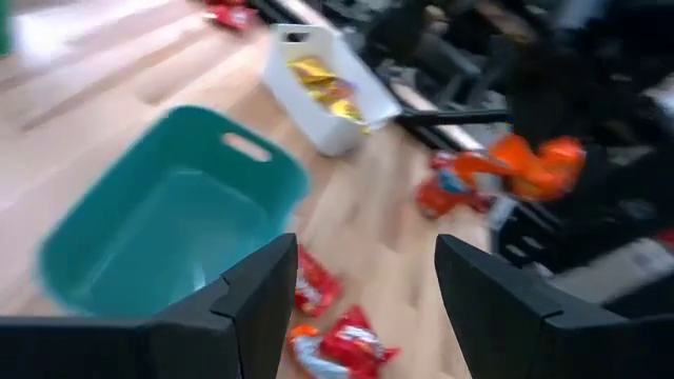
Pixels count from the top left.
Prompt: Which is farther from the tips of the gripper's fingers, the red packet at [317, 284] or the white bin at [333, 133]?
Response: The white bin

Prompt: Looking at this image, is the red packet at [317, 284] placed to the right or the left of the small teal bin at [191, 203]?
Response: Right

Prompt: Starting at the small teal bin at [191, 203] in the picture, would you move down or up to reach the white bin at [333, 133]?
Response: Up

